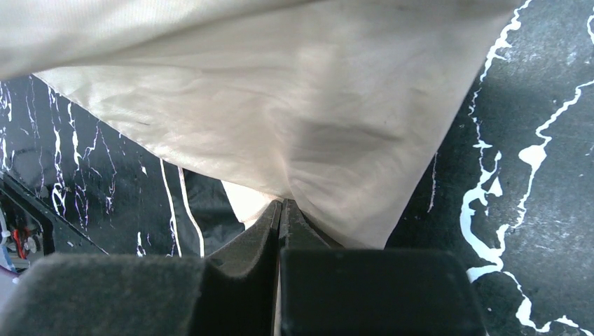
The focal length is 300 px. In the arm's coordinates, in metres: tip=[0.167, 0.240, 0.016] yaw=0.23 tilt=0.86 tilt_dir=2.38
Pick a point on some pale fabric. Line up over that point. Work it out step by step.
Pale fabric: pixel (293, 96)
Spot straight below the gripper: (288, 203)
Gap right in the image ≈ 0.008 m
Gap up in the image ≈ 0.053 m
Image right, in the arm's axes = (cos(yaw), sin(yaw)) = (cos(0.23), sin(0.23)) = (0.974, 0.228)
Image up, in the arm's axes = (-sin(yaw), cos(yaw)) = (-0.228, 0.974)
Move = gap right · image right + gap up · image up = 0.008 · (0.974, 0.228) + 0.053 · (-0.228, 0.974) = (-0.004, 0.053) m
New position = tip + move = (0.167, 0.240) + (-0.004, 0.053) = (0.163, 0.293) m
Distance to move = √((-0.004)² + 0.053²) = 0.053 m
Lined up already (within 0.02 m)? 0.053 ≥ 0.02, so no
